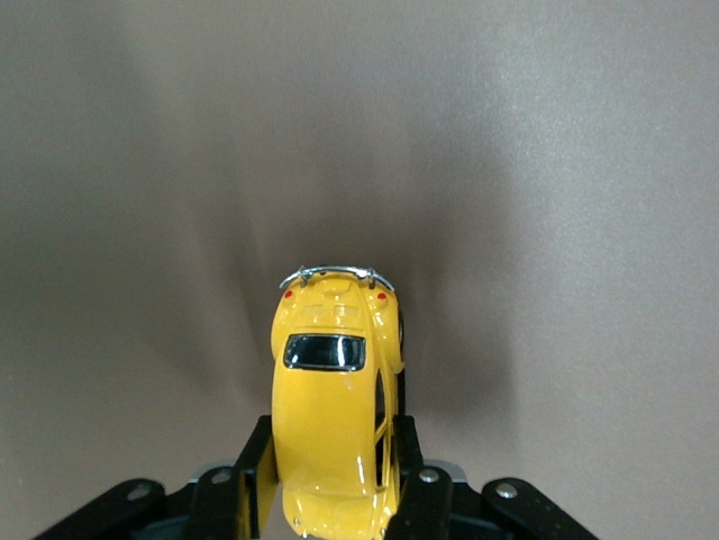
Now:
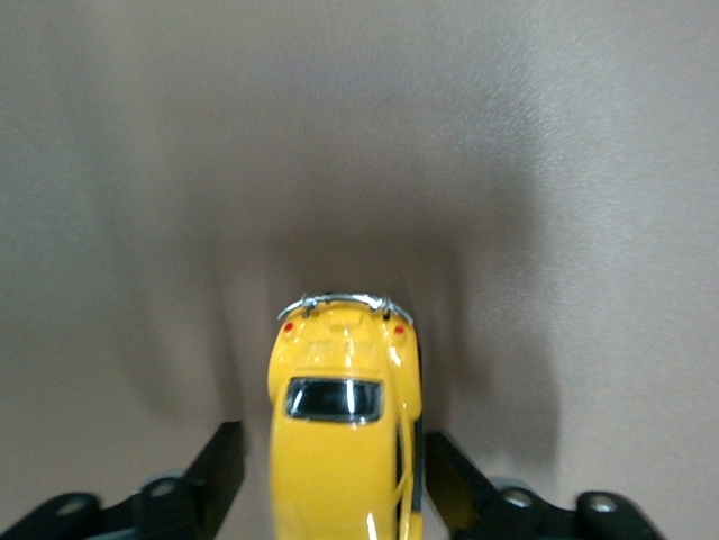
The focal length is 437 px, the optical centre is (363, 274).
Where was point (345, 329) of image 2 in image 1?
moved
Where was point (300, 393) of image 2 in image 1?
moved
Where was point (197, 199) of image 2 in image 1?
out of view
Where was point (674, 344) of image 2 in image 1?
[639, 75]
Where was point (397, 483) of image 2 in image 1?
moved
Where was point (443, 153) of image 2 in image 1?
out of view
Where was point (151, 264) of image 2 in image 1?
[147, 61]
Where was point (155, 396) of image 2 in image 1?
[155, 200]
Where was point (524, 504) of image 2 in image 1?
on the gripper
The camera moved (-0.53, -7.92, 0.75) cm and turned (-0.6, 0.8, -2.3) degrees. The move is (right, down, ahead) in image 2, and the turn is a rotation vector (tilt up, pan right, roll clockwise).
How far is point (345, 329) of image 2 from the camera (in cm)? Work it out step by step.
Same point in image 1: it moved, so can't triangulate
Estimated depth ~ 11.7 cm
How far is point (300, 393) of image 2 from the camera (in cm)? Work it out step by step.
Same point in image 1: it moved, so can't triangulate
Estimated depth ~ 11.3 cm
